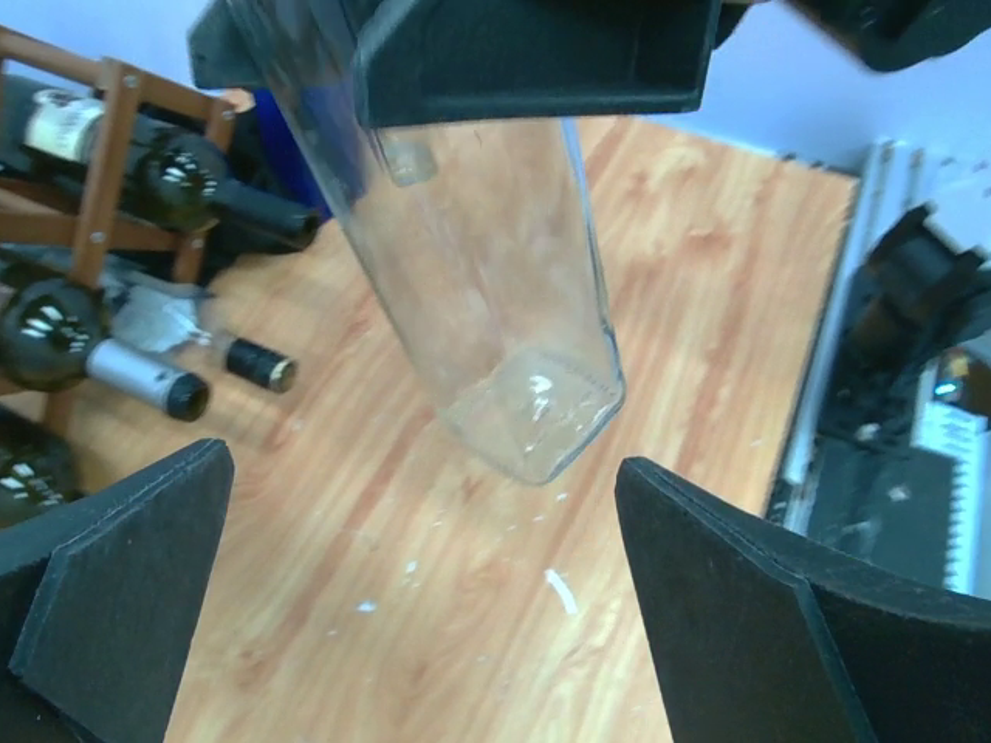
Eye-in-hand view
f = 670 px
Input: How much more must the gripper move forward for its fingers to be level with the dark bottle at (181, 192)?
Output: 12.4 in
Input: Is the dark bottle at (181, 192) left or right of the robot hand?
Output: left
